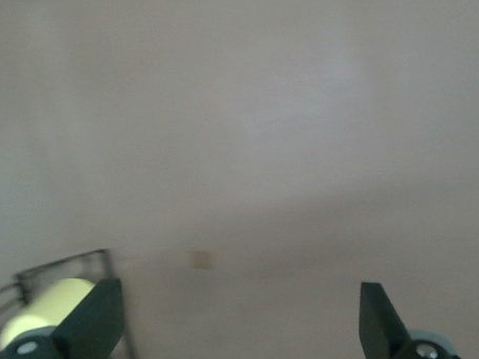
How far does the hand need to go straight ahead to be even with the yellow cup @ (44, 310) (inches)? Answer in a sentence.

The along-axis distance from the fingertips to the yellow cup @ (44, 310) works out to 9.8 in.

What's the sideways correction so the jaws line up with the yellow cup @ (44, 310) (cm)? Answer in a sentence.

The off-center distance of the yellow cup @ (44, 310) from the gripper centerline is 22.9 cm to the left.

